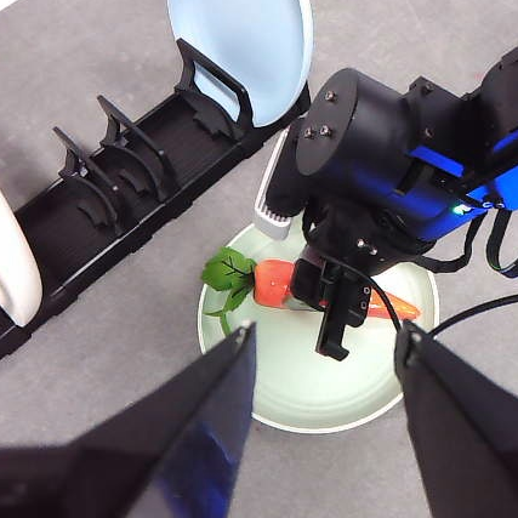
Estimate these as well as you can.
[request] Guess how far the green plate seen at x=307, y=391 is from the lens. Give it in m. A rough figure will do.
[reply] ~0.44m.
[request] For pointing straight at the green plate, is the needed shift up or down in the camera frame?
[reply] Down.
[request] In this wrist-cam shot, is the green plate on the left or the right side of the fingers?
[reply] Left.
